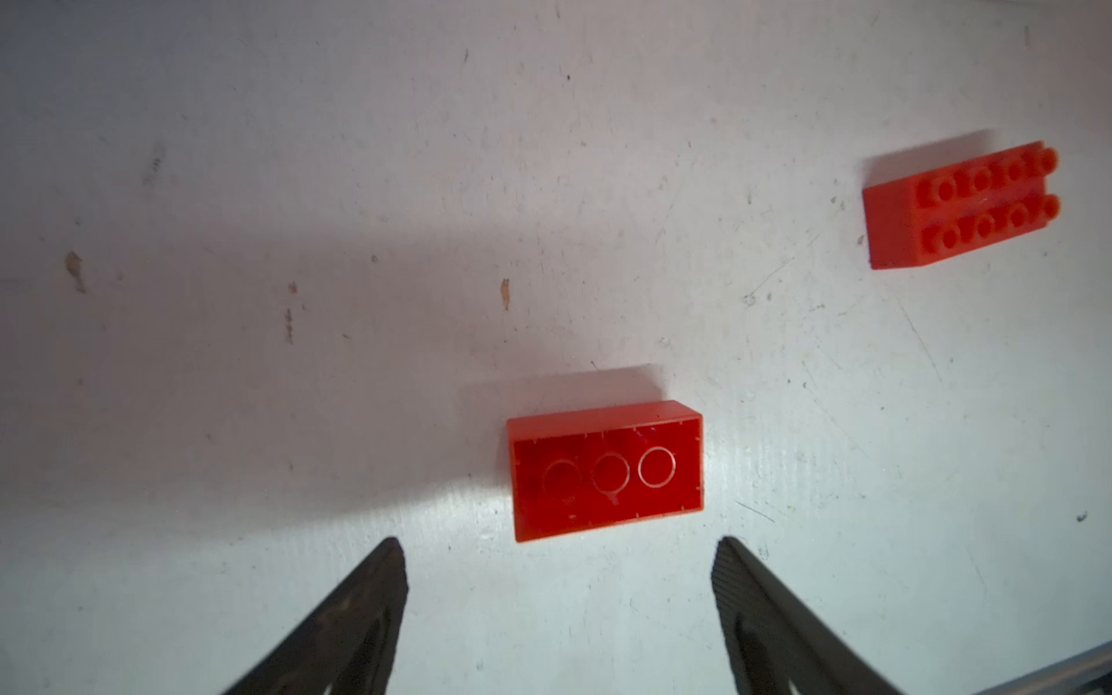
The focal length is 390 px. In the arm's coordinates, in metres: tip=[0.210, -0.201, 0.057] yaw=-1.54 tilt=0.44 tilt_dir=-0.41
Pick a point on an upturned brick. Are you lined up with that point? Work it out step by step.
Upturned brick: pixel (603, 470)
Where the gripper would land: (537, 508)
Gap right in the image ≈ 0.021 m
Gap up in the image ≈ 0.009 m
Image right, in the arm's axes = (cos(yaw), sin(yaw)) = (cos(-1.54), sin(-1.54)) = (0.031, -1.000)
Image up, in the arm's axes = (-sin(yaw), cos(yaw)) = (1.000, 0.031)
Move = gap right × image right + gap up × image up = 0.021 × (0.031, -1.000) + 0.009 × (1.000, 0.031) = (0.010, -0.021) m
New position = tip + move = (0.210, -0.201) + (0.010, -0.021) = (0.220, -0.222) m
Distance to move = √(0.010² + (-0.021)²) = 0.023 m
Lined up (within 0.02 m)? 0.023 ≥ 0.02, so no
